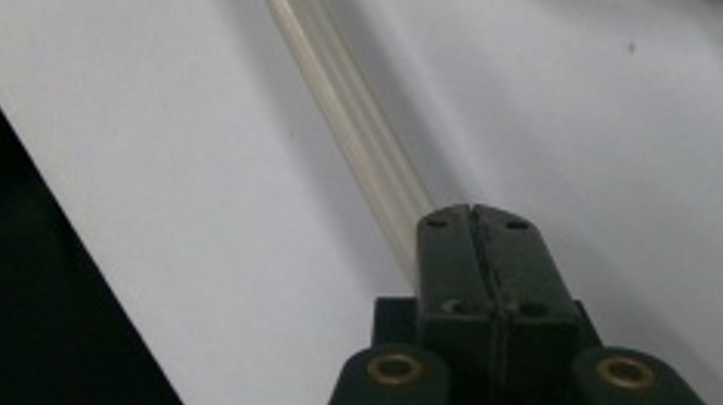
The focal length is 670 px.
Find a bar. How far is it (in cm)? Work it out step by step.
Location: (319, 72)
Endpoints: (297, 62), (341, 39)
Apparent size = sqrt((341 - 297)^2 + (62 - 39)^2) = 50 px
True size: about 1.1 cm
Depth = focal length * true size / apparent size = 670 * 1.1 / 50 = 14.7 cm
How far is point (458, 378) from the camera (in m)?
0.08
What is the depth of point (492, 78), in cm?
14.8
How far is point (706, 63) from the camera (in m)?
0.14
